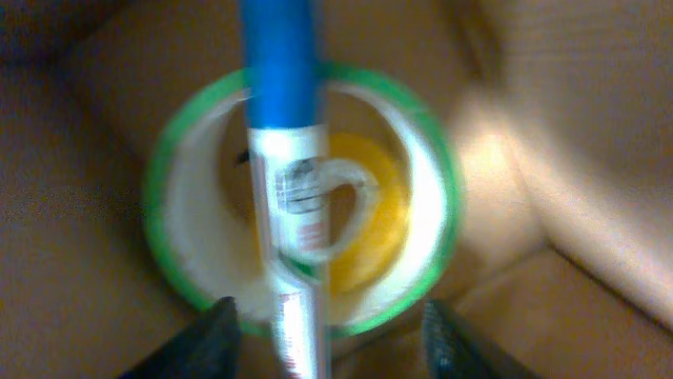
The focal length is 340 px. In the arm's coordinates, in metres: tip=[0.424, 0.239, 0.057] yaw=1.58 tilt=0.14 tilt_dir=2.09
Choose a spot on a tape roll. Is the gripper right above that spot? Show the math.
Tape roll: pixel (435, 195)
Where the gripper would land: (332, 313)
Offset right in the picture ≈ 0.034 m
Offset up in the picture ≈ 0.028 m
Picture right, in the arm's axes = (cos(yaw), sin(yaw)) = (cos(1.58), sin(1.58)) = (-0.009, 1.000)
Picture up, in the arm's axes = (-sin(yaw), cos(yaw)) = (-1.000, -0.009)
Move = offset right × picture right + offset up × picture up = 0.034 × (-0.009, 1.000) + 0.028 × (-1.000, -0.009) = (-0.028, 0.034) m
New position = tip + move = (0.424, 0.239) + (-0.028, 0.034) = (0.396, 0.273) m
Length of the move = √((-0.028)² + 0.034²) = 0.044 m
Lined up (within 0.02 m)? 0.044 ≥ 0.02, so no
